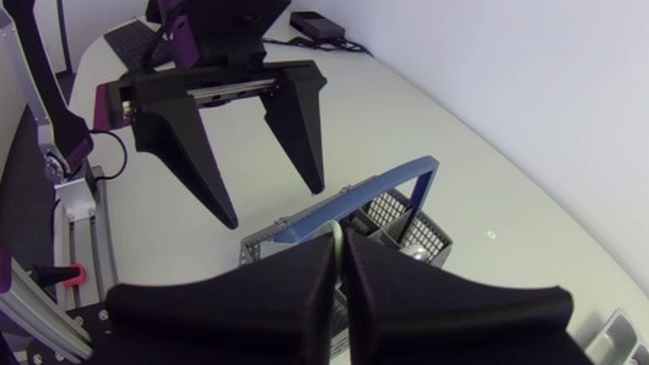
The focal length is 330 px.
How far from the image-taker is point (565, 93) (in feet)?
1.926

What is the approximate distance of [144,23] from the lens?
1.037m

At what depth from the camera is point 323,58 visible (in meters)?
1.032

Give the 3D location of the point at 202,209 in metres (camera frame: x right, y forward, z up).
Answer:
(-0.205, 0.525, -0.047)

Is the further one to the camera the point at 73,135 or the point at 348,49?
the point at 348,49

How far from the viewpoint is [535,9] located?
577 millimetres

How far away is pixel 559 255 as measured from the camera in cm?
54.4

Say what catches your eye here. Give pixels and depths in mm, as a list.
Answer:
- basket [400,220]: 421 mm

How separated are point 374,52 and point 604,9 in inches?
31.19

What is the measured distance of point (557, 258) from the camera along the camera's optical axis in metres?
0.539

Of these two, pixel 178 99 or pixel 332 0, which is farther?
pixel 332 0

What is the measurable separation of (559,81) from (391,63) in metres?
0.580

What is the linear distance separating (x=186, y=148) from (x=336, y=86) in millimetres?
785

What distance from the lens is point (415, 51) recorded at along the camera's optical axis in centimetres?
94.2

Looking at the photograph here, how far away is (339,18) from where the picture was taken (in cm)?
120.7

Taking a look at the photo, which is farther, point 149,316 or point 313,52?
point 313,52

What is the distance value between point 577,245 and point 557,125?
0.944 feet

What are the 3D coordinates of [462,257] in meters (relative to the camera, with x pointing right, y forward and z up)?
(0.237, 0.527, -0.134)
